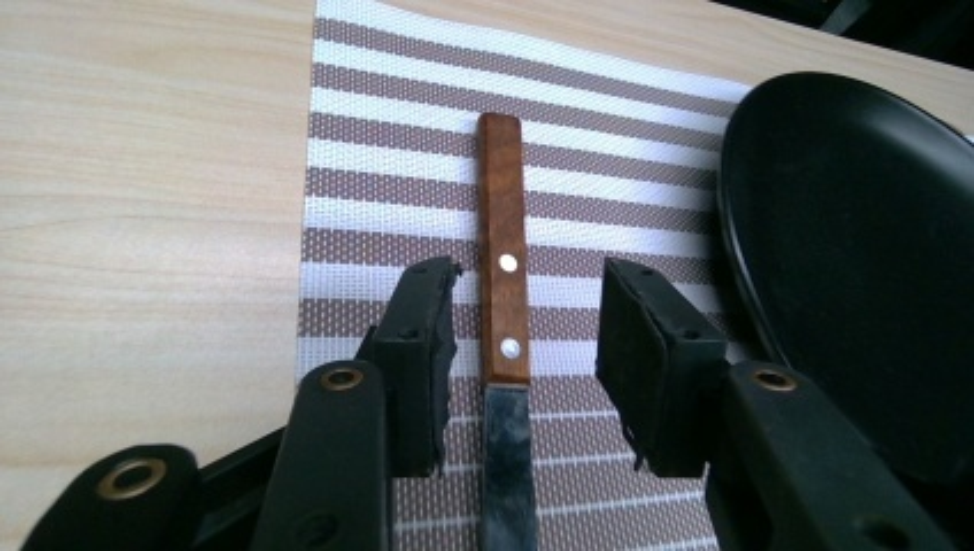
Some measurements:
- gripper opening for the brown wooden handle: 1.4 cm
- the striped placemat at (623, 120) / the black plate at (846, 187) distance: 11.0 cm
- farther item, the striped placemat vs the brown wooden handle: the striped placemat
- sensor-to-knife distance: 12.5 cm
